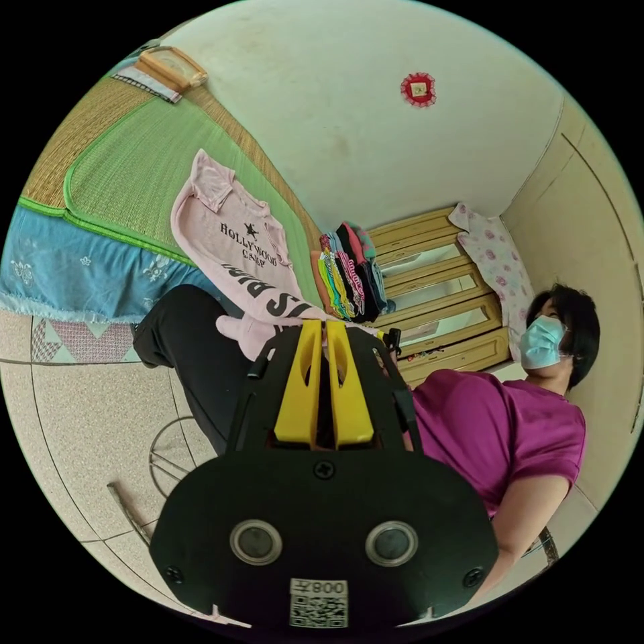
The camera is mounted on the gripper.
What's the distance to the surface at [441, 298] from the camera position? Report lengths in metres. 2.28m
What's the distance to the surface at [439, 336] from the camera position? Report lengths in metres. 2.22m
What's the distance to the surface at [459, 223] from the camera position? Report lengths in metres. 2.11m
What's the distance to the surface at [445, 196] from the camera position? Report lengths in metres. 2.02m
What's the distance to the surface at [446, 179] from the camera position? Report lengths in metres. 1.68m
